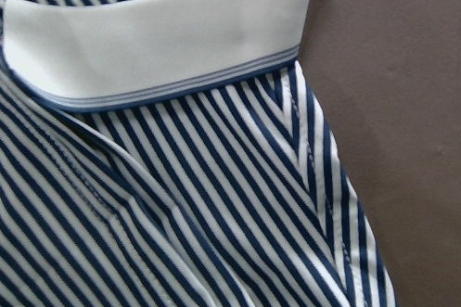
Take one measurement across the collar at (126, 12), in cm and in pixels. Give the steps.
True span ≈ 12.5 cm
Edge pixels: (3, 12), (305, 12)
Span in pixels = 305 - 3 = 302 px
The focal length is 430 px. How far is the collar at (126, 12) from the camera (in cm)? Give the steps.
Depth = focal length · true span / span in pixels = 430 · 12.5 / 302 = 17.8 cm
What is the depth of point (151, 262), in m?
0.163
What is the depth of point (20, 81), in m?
0.172
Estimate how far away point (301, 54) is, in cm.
17.0
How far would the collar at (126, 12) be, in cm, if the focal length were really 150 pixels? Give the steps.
Depth = focal length · true span / span in pixels = 150 · 12.5 / 302 = 6.2 cm
